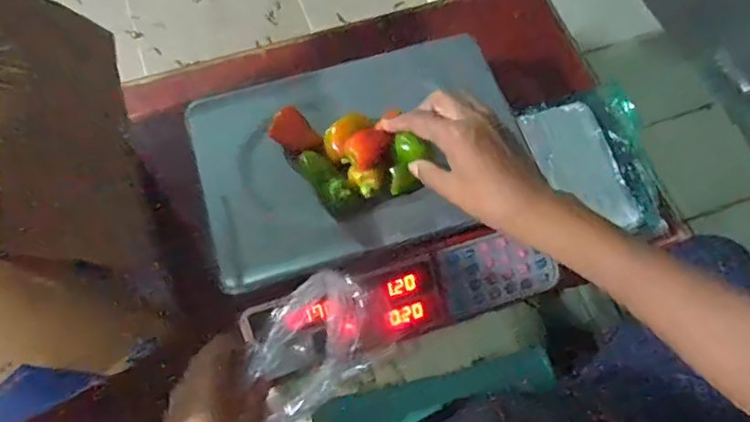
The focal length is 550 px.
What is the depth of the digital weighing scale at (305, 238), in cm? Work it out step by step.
Edge pixels: (206, 202), (516, 122)
Real size ~ 34.0 cm
Apparent size = sqrt((516 - 206)**2 + (202 - 122)**2) = 320 px
Depth = focal length * real size / apparent size = 550 * 34.0 / 320 = 58.4 cm
